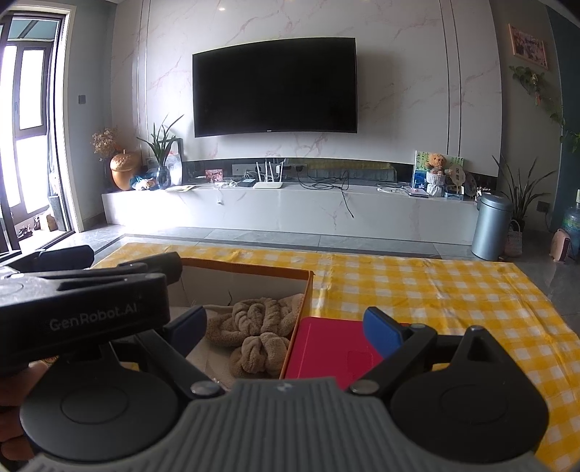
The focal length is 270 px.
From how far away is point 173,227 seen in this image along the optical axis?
201.5cm

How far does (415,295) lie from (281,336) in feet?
0.99

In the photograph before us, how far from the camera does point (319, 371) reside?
7.73 inches

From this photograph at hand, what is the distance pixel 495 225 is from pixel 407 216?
599mm

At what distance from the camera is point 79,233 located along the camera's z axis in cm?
200.8

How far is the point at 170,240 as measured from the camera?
1790mm

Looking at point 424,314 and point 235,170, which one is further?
point 235,170

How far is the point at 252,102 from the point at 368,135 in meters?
0.82

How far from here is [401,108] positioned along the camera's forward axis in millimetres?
1567

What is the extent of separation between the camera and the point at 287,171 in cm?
192.9

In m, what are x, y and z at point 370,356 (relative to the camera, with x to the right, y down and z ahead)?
(0.071, 0.094, 0.209)

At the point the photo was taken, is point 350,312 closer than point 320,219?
Yes

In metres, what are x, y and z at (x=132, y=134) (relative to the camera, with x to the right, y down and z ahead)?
(-1.396, -1.008, 2.051)

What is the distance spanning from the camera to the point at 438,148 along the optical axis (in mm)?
1610

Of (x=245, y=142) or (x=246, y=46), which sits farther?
(x=245, y=142)

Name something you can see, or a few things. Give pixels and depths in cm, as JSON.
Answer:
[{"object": "red flat lid", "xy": [334, 349], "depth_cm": 22.0}, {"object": "open cardboard box", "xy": [250, 274], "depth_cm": 36.7}, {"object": "yellow checked cloth", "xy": [435, 291], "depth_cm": 47.4}, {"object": "tan knotted plush", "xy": [259, 332], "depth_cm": 29.6}]

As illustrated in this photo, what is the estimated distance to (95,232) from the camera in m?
2.01

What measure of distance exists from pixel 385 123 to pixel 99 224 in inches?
103.27
